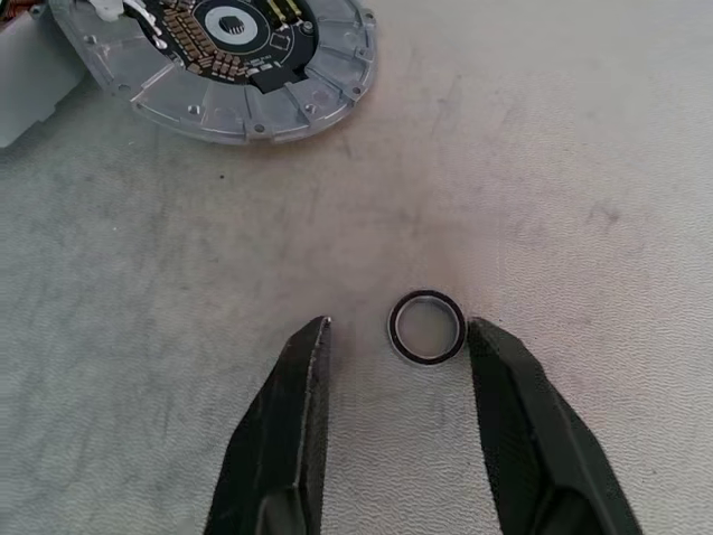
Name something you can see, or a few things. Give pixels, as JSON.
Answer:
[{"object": "small dark ring", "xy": [428, 328]}]

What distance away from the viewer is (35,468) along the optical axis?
8.7 centimetres

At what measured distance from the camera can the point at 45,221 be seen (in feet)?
0.347

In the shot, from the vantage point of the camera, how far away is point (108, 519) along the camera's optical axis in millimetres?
86

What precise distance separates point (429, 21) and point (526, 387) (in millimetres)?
131

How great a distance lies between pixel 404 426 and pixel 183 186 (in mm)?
81

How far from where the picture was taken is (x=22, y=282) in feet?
0.328

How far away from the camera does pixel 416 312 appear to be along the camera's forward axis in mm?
112

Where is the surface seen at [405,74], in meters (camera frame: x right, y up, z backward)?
(0.016, 0.062, -0.142)

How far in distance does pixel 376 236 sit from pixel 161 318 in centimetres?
5.7

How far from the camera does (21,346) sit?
9.5cm

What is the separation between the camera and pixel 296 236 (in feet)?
0.377

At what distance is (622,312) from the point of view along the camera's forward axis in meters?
0.119

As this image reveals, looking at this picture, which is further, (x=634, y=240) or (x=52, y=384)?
(x=634, y=240)

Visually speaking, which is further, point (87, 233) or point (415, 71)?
point (415, 71)

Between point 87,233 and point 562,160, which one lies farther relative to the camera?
point 562,160

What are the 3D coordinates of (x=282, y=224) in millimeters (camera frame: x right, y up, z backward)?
(-19, 11, -116)

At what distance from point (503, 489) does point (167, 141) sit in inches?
4.46
